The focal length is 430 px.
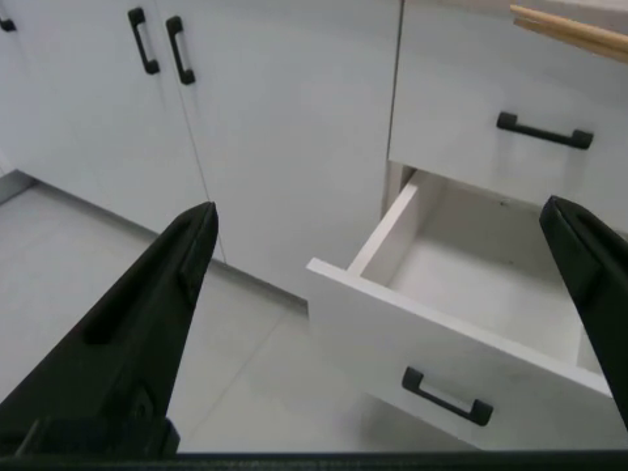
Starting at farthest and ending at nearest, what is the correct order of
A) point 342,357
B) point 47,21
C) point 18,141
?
point 18,141
point 47,21
point 342,357

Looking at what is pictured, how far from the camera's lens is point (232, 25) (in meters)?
0.611

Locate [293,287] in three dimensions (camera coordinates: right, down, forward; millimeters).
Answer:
(-40, 114, 926)

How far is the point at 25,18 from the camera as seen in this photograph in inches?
33.56

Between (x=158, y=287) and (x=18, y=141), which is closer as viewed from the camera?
(x=158, y=287)

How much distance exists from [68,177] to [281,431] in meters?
0.847

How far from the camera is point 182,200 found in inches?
37.26

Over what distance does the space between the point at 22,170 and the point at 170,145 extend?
69.3 cm

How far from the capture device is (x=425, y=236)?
721mm

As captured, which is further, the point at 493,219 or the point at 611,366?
the point at 493,219

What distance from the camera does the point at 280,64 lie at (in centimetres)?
60.6

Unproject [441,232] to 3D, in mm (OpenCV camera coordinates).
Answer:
(227, -5, 726)

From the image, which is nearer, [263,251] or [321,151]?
[321,151]

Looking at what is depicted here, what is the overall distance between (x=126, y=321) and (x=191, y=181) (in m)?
0.833

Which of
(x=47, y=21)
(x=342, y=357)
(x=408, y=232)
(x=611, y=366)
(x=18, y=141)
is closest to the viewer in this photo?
(x=611, y=366)

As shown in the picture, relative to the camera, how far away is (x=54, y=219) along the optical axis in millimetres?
1262

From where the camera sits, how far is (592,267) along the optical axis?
0.325 ft

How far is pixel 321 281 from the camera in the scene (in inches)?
17.95

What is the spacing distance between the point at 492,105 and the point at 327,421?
670 mm

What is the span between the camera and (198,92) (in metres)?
0.725

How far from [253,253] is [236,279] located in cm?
18.6

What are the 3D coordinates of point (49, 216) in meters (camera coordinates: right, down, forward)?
(-0.748, -0.053, 1.271)

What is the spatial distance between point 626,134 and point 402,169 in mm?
281
